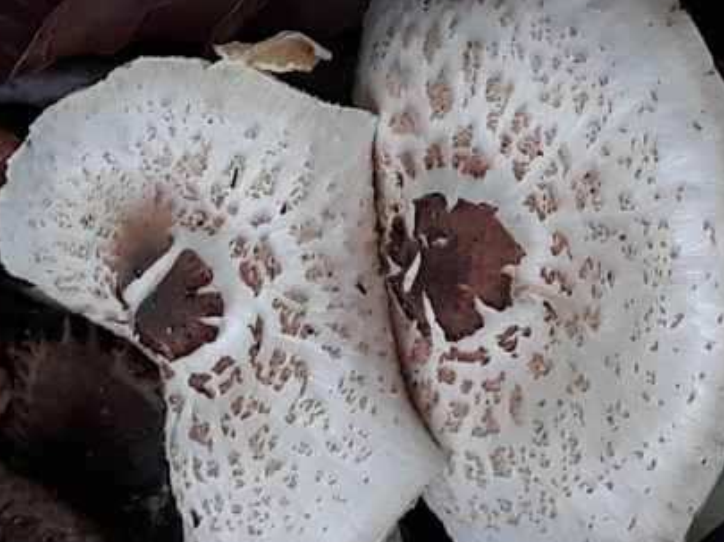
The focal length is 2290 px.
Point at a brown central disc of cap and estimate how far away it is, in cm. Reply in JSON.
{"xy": [453, 263], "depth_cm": 18.8}
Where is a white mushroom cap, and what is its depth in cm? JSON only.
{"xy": [560, 244], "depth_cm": 18.6}
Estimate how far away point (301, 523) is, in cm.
19.1
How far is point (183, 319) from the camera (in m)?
0.188
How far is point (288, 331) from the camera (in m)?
0.190
